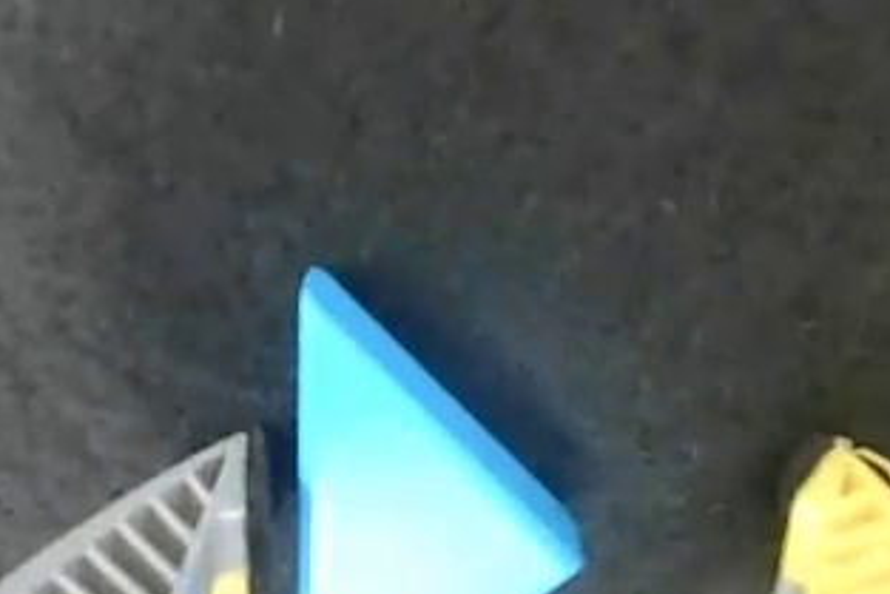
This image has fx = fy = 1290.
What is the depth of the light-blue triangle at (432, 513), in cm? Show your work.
Physical span: about 2.4 cm
Edges: (297, 513), (570, 513)
Apparent span = 570 - 297 = 273 px
Distance = focal length * physical span / apparent span = 1290 * 2.4 / 273 = 11.3 cm
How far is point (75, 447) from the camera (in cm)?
11.6
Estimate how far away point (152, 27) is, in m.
0.10
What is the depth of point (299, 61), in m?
0.10
